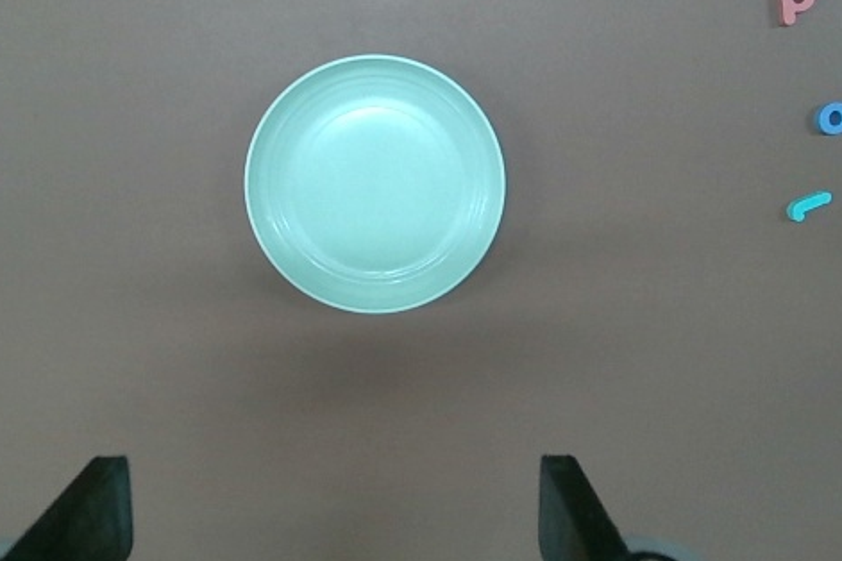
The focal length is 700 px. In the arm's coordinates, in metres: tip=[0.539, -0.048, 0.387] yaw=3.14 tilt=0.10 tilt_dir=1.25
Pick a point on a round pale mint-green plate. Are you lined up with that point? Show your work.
Round pale mint-green plate: pixel (372, 172)
Going straight down, the gripper lands at: (382, 199)
Error right in the image ~ -0.008 m
Error up in the image ~ 0.021 m
Image right, in the arm's axes = (cos(yaw), sin(yaw)) = (cos(3.14), sin(3.14)) = (-1.000, 0.002)
Image up, in the arm's axes = (-sin(yaw), cos(yaw)) = (-0.002, -1.000)
Move = error right * image right + error up * image up = -0.008 * (-1.000, 0.002) + 0.021 * (-0.002, -1.000) = (0.008, -0.021) m
New position = tip + move = (0.539, -0.048) + (0.008, -0.021) = (0.547, -0.069) m
Distance to move = sqrt(0.008**2 + (-0.021)**2) = 0.022 m
Lined up (within 0.02 m)? 0.022 >= 0.02, so no
